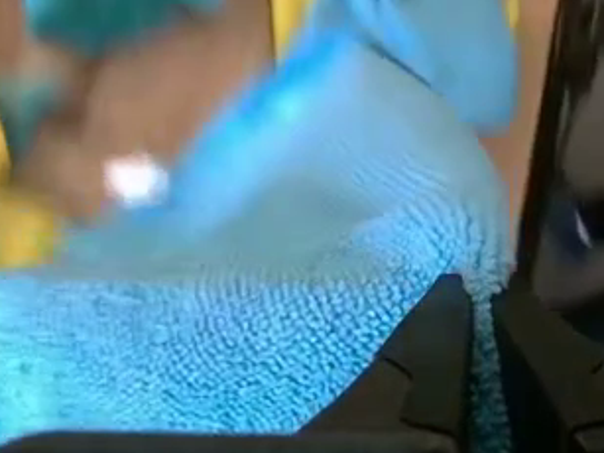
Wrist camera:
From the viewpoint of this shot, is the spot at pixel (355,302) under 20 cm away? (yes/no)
Yes.
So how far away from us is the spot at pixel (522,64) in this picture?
It's roughly 50.5 cm from the lens.
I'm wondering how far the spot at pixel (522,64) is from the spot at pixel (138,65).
I'd say 29.7 cm.
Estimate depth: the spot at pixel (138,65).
Estimated at 42.8 cm.
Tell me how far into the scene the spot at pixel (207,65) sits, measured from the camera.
Roughly 44.0 cm.
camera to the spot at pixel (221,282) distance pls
Around 11.4 cm.
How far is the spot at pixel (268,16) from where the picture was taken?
The spot at pixel (268,16) sits about 45.3 cm away.
